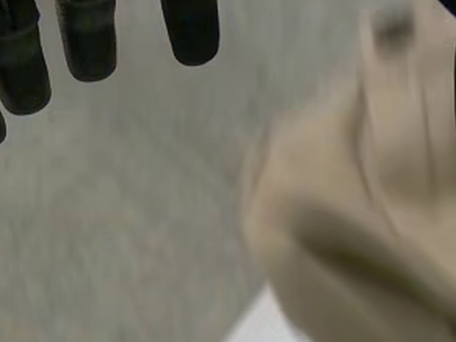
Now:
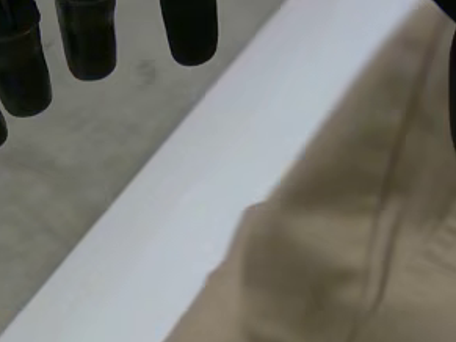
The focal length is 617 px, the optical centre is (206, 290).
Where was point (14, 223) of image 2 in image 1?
[239, 235]
